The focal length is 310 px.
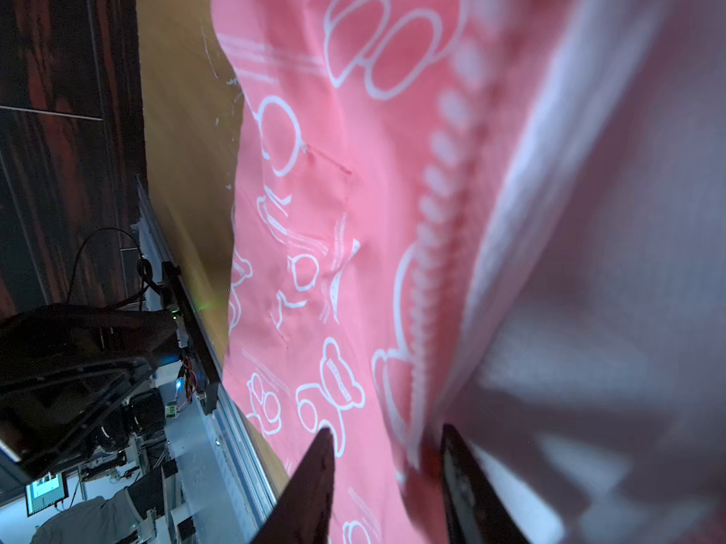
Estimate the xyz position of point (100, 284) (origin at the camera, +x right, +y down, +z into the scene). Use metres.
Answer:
(-0.526, 0.024, 0.632)

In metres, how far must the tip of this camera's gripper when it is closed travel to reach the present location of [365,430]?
0.040

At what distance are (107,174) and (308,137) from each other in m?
0.589

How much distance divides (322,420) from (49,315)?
193 millimetres

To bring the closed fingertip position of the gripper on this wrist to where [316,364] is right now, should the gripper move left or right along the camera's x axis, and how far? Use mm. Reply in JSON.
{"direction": "left", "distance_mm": 27}

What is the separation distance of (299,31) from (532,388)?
0.120 m

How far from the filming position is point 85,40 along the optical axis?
41.7 centimetres

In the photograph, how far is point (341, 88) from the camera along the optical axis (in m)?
0.089

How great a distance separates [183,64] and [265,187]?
213mm

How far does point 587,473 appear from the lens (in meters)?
0.070

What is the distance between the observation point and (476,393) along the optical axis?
9.0 centimetres

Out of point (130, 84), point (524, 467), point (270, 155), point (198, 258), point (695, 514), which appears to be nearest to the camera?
point (695, 514)

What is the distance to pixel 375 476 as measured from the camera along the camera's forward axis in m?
0.133

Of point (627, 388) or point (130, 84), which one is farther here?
point (130, 84)

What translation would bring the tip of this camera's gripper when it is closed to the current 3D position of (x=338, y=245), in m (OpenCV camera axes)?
(-0.014, -0.060, 0.025)

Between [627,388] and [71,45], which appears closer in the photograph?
[627,388]

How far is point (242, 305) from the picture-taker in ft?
0.657

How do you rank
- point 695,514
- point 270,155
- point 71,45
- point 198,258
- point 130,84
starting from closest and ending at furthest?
point 695,514 < point 270,155 < point 198,258 < point 71,45 < point 130,84

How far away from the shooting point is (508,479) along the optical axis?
86mm

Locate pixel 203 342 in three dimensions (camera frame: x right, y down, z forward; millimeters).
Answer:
(-184, 76, 361)

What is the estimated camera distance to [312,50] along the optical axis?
3.82 inches

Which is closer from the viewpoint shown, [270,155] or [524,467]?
[524,467]

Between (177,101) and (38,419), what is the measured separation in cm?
26.2

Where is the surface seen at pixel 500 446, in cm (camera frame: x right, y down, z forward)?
(4.0, 4.7, 8.7)

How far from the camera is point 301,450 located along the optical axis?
18.0 cm

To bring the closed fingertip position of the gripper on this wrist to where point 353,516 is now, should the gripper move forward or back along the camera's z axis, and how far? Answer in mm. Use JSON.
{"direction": "forward", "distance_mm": 55}

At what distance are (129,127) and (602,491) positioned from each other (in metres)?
0.660
